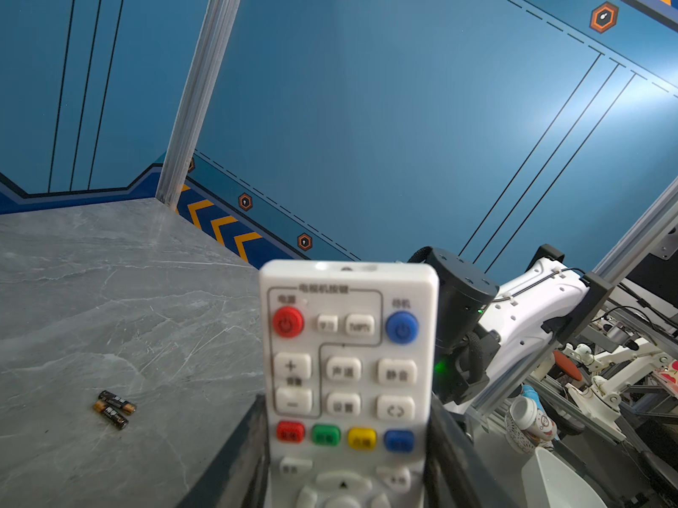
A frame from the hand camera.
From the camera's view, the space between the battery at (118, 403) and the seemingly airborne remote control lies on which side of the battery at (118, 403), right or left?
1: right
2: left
1
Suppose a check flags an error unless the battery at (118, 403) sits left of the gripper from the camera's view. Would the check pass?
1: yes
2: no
1
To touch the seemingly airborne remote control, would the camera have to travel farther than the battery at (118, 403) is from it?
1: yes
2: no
2
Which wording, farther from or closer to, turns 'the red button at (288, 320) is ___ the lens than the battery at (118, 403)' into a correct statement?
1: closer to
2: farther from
1
